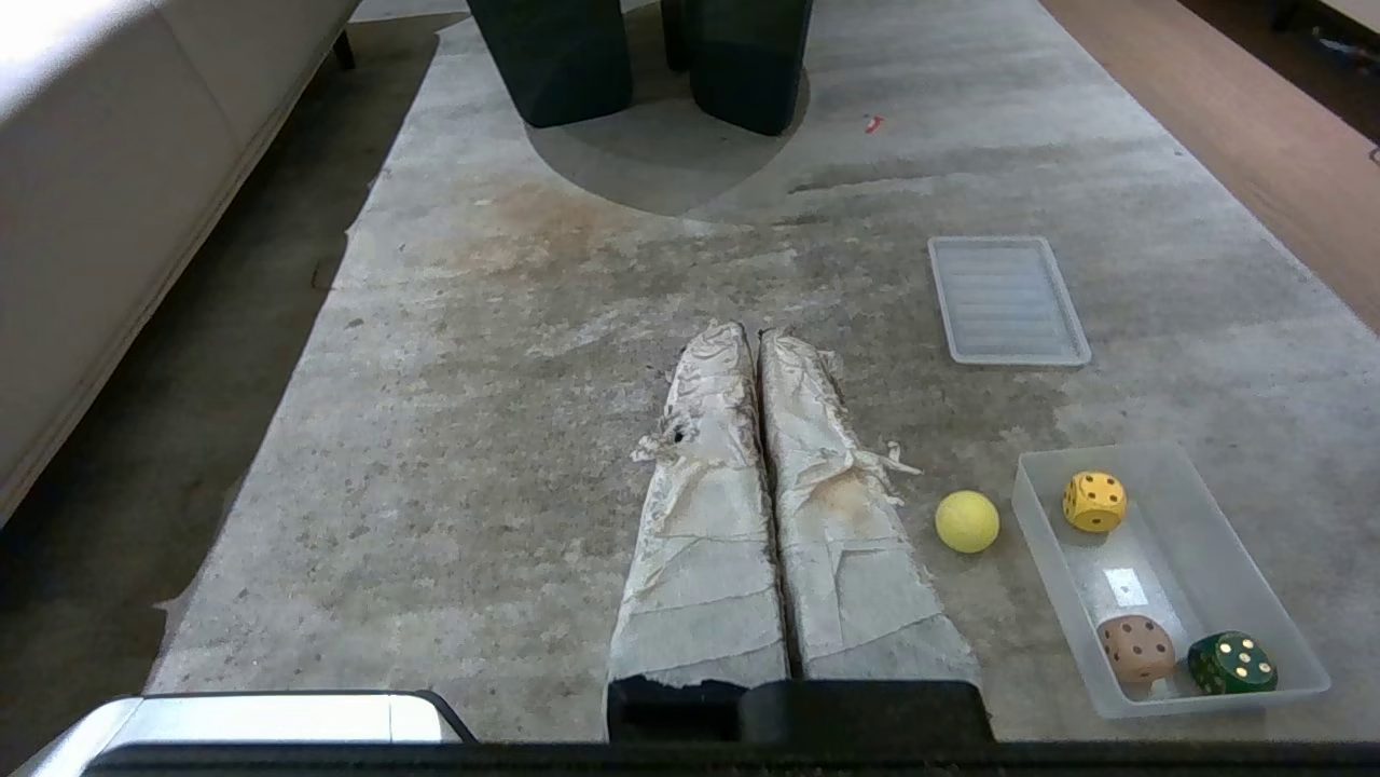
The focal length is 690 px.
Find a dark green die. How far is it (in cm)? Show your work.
Position in the image: (1229, 662)
Opposite edges: (1228, 631), (1235, 693)
Size in pixels = √((1235 - 1228)² + (693 - 631)²) = 62 px
Physical size ≈ 5.4 cm
Depth = focal length × physical size / size in pixels = 690 × 5.4 / 62 = 60.1 cm
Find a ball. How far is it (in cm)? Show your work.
Position in the image: (965, 516)
Opposite edges: (967, 490), (967, 553)
Size in pixels = 553 - 490 = 63 px
Physical size ≈ 6.7 cm
Depth = focal length × physical size / size in pixels = 690 × 6.7 / 63 = 73.4 cm
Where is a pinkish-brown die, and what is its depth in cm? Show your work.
Position in the image: (1137, 645)
Opposite edges: (1107, 659), (1167, 636)
Size in pixels = √((1167 - 1107)² + (659 - 636)²) = 64 px
Physical size ≈ 6.0 cm
Depth = focal length × physical size / size in pixels = 690 × 6.0 / 64 = 64.7 cm
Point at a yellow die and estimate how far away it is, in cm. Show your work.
Position in the image: (1094, 494)
Opposite edges: (1090, 531), (1100, 472)
Size in pixels = √((1100 - 1090)² + (531 - 472)²) = 60 px
Physical size ≈ 6.7 cm
Depth = focal length × physical size / size in pixels = 690 × 6.7 / 60 = 77.0 cm
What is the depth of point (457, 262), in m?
1.20
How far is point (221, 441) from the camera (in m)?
0.98
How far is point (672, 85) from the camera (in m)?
1.55
